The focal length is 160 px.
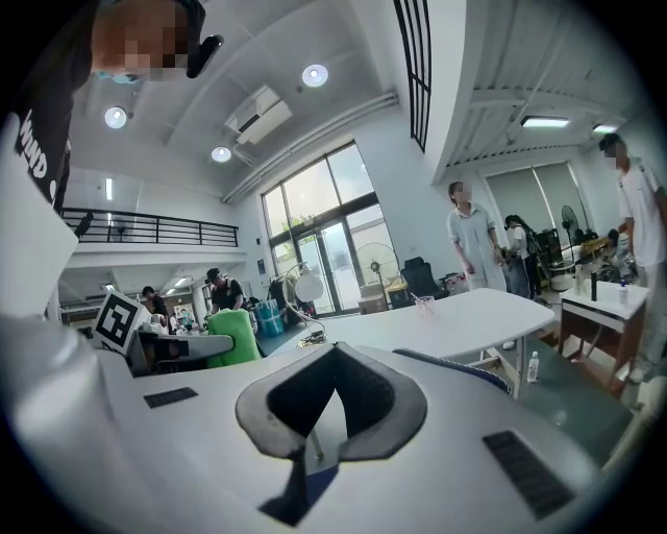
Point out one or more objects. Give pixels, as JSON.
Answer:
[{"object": "chair", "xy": [459, 367]}]

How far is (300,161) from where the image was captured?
3954 mm

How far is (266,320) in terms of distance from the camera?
11.668 ft

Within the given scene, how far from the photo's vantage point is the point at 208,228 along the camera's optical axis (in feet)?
13.484

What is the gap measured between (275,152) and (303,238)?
8.929 feet

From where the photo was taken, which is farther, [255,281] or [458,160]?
[255,281]

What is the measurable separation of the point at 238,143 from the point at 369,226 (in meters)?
4.265

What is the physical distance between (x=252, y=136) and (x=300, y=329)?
503.6cm

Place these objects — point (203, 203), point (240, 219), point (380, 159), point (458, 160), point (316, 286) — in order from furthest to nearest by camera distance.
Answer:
point (240, 219)
point (203, 203)
point (380, 159)
point (458, 160)
point (316, 286)

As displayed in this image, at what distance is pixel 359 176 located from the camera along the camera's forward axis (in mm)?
3652

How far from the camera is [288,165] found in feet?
13.349

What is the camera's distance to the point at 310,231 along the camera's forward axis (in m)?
4.195

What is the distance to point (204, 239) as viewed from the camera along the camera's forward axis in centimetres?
396.5

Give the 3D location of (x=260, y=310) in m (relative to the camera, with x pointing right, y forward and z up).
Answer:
(-1.837, 3.583, -1.061)

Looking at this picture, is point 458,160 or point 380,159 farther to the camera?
point 380,159

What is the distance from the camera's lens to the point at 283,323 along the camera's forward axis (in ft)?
13.142

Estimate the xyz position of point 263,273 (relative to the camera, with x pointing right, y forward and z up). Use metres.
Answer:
(-2.183, 4.545, -0.211)

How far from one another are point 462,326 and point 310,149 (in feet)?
16.208
